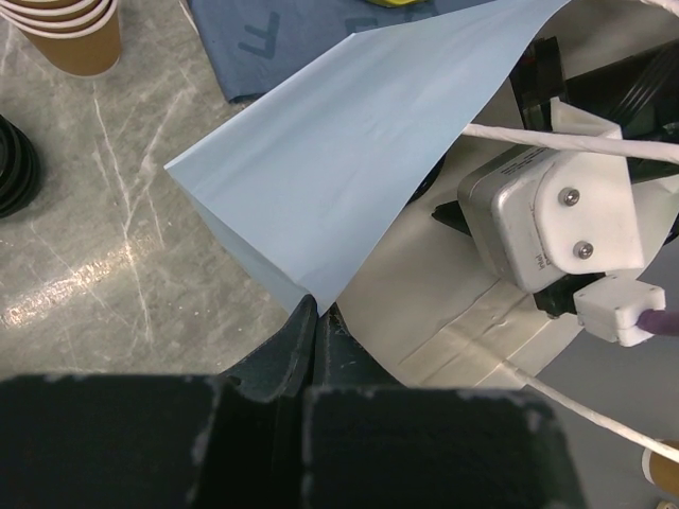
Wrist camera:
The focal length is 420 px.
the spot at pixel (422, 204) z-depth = 32.1 cm
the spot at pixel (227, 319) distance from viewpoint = 40.9 cm
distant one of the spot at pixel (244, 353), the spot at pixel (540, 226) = the spot at pixel (244, 353)
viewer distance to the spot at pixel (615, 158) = 12.5 cm
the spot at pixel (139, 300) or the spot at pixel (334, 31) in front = the spot at pixel (139, 300)
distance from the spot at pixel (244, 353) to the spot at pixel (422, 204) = 22.8 cm
